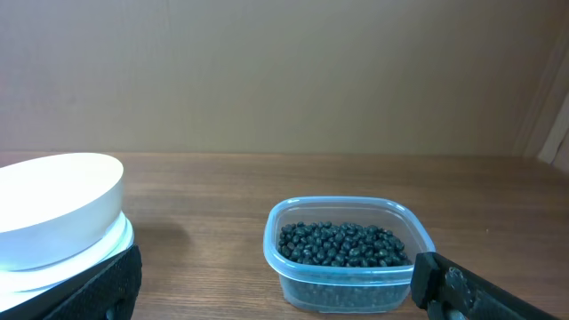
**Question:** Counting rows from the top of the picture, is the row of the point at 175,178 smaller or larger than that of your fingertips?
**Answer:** smaller

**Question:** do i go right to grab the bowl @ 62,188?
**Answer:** no

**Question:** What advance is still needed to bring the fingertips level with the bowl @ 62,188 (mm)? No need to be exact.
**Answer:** 258mm

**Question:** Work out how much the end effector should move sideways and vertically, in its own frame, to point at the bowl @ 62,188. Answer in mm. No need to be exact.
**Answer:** 295mm left, then 122mm down

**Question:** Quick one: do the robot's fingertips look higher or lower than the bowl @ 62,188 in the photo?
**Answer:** lower

